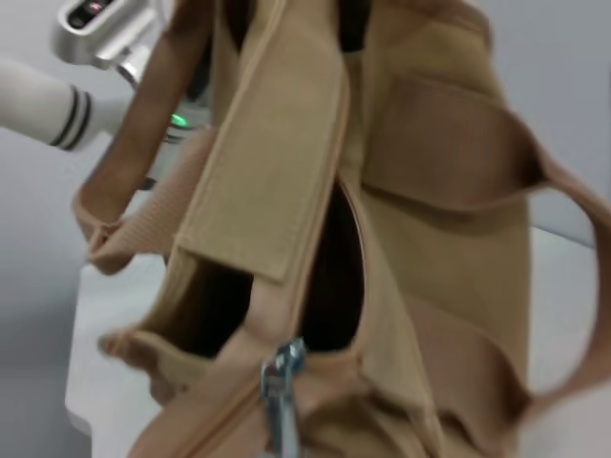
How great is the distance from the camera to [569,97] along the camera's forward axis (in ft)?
2.367

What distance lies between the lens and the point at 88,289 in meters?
0.777

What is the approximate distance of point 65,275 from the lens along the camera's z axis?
85.8 cm

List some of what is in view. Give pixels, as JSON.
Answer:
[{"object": "bag", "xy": [286, 171]}]

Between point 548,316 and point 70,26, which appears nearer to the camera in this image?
point 70,26

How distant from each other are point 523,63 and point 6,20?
0.678 meters

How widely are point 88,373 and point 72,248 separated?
0.316 meters

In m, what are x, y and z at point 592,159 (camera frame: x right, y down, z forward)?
(0.344, -0.087, 0.717)

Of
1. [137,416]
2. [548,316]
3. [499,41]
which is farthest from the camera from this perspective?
[499,41]

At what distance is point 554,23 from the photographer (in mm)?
712

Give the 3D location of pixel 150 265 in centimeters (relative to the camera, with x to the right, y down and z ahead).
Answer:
(-22.9, 5.0, 82.2)

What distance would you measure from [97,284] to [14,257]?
14.5cm

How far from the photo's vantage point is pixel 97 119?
0.521 meters

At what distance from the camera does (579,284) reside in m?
0.688

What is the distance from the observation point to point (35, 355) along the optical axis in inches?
34.55

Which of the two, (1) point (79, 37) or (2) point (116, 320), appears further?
(2) point (116, 320)

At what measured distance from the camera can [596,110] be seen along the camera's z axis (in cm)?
69.4

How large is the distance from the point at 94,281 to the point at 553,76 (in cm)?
66.1
